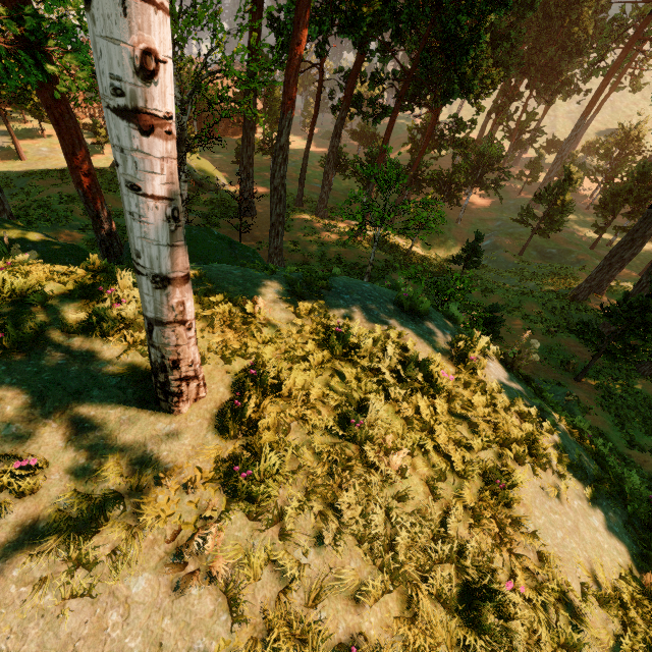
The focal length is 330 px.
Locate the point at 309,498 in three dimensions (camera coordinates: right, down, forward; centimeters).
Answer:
(-16, 163, 308)

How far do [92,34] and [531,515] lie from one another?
5567mm

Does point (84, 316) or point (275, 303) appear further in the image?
point (275, 303)

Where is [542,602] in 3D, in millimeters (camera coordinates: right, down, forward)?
(2099, 2681, 3160)

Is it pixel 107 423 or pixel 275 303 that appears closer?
pixel 107 423

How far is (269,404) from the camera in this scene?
11.9 ft

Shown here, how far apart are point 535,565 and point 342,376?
111 inches

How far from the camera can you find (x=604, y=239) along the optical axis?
40094mm

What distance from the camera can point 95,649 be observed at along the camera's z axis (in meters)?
2.16

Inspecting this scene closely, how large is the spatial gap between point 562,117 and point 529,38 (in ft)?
141

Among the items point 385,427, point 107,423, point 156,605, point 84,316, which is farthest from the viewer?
point 84,316

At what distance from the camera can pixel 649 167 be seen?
29406 mm

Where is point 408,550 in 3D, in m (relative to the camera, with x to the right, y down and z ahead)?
(0.75, 2.04, 2.96)

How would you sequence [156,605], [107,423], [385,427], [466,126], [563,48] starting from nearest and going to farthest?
1. [156,605]
2. [107,423]
3. [385,427]
4. [466,126]
5. [563,48]

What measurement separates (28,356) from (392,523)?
424cm

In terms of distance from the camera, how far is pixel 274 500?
3033mm

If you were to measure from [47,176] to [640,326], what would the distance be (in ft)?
133

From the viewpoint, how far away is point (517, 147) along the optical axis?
49.0 meters

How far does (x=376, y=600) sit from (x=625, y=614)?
9.47 ft

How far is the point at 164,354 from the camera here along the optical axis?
3.02m

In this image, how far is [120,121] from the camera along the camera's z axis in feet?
6.30

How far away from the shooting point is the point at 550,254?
33938 millimetres

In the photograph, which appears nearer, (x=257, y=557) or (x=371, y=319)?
(x=257, y=557)
